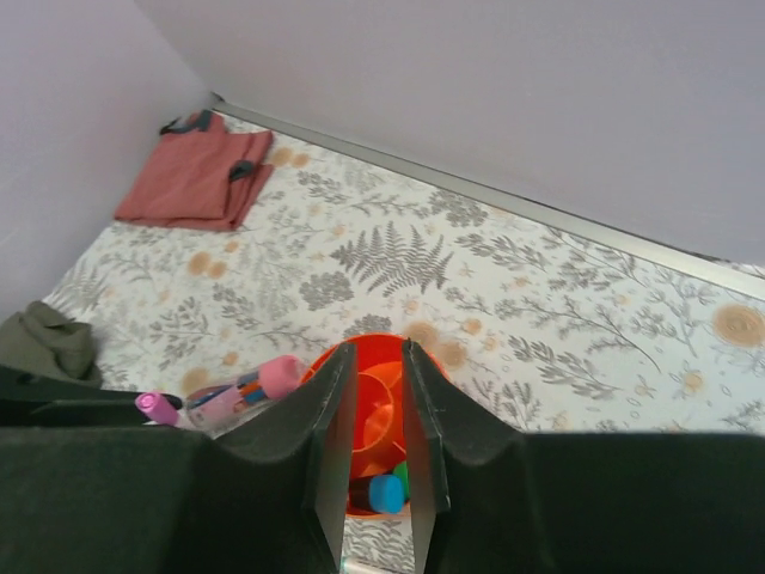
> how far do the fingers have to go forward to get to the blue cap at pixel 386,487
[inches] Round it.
1 inch
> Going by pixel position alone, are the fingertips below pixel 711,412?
no
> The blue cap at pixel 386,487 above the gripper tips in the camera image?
no
